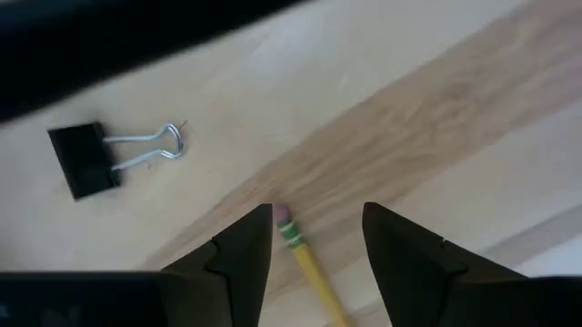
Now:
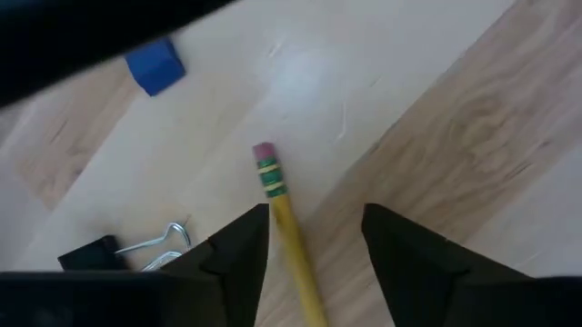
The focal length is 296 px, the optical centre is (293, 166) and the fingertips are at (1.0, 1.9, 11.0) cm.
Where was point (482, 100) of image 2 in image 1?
[456, 86]
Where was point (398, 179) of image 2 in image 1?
[377, 132]
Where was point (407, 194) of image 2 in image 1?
[380, 145]
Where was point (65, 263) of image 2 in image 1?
[55, 140]
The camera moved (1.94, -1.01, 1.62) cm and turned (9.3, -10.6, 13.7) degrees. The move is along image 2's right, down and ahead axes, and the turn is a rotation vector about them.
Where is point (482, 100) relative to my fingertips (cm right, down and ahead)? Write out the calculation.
Same point in image 1: (456, 86)
Lens distortion: small
With the camera's turn undone = (456, 86) rotated by (-9.3, 10.6, -13.7) degrees = (505, 83)
Disparity in x = 505 - 482 = 23 px
Pixels from centre = 505 - 293 = 212 px
Depth = (focal length × move right - pixels from centre × move ahead) / disparity = (296 × 1.94 - 212 × 1.62) / 23 = (574.24 - 343.44) / 23 = 230.8 / 23 = 10.0 cm
Right of the camera = (x - centre x) × depth / focal length = (482 - 293) × 10.0 / 296 = 6.4 cm
Down from the camera = (y - centre y) × depth / focal length = (100 - 166) × 10.0 / 296 = -2.2 cm
From the fingertips = (right, down, depth) - fingertips = (6.4, -2.2, 10.0) - (1.0, 1.9, 11.0) = (5.4, -4.1, -1.0) cm
Between the fingers? no
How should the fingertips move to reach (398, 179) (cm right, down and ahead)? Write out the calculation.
Same point in image 1: (377, 132)
Lens distortion: small
With the camera's turn undone = (377, 132) rotated by (-9.3, 10.6, -13.7) degrees = (433, 152)
Disparity in x = 433 - 398 = 35 px
Pixels from centre = 433 - 293 = 140 px
Depth = (focal length × move right - pixels from centre × move ahead) / disparity = (296 × 1.94 - 140 × 1.62) / 35 = (574.24 - 226.8) / 35 = 347.44 / 35 = 9.9 cm
Right of the camera = (x - centre x) × depth / focal length = (398 - 293) × 9.9 / 296 = 3.5 cm
Down from the camera = (y - centre y) × depth / focal length = (179 - 166) × 9.9 / 296 = 0.4 cm
From the fingertips = (right, down, depth) - fingertips = (3.5, 0.4, 9.9) - (1.0, 1.9, 11.0) = (2.5, -1.5, -1.1) cm
Between the fingers? maybe
